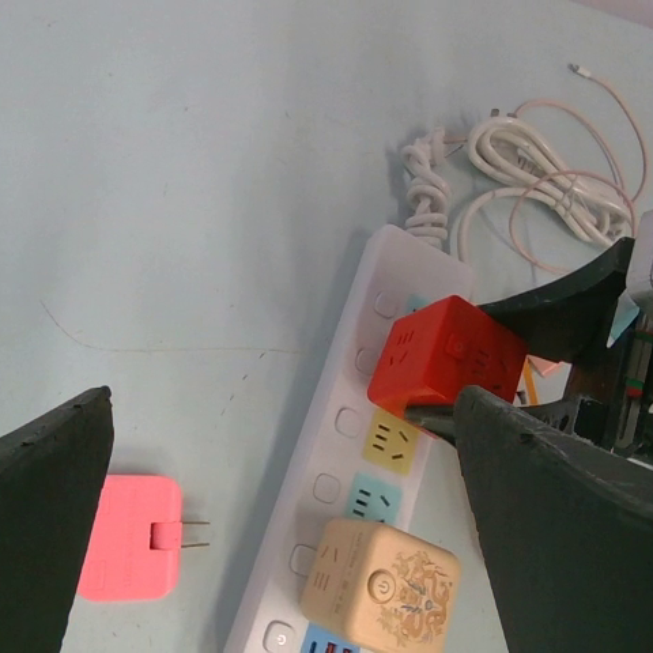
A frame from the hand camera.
(1) A robot computes the horizontal offset from the white power strip to the pink folding plug adapter at (129, 572) in image pixels, with x increasing rightward. Is that offset positive or negative?
Solution: negative
(2) If a vertical line swept across the image from right to left, which would it hit last: the pink folding plug adapter at (129, 572) or the white power strip?
Solution: the pink folding plug adapter
(3) Is it false that the red cube adapter at (450, 347) sits right of the photo's centre?
Solution: no
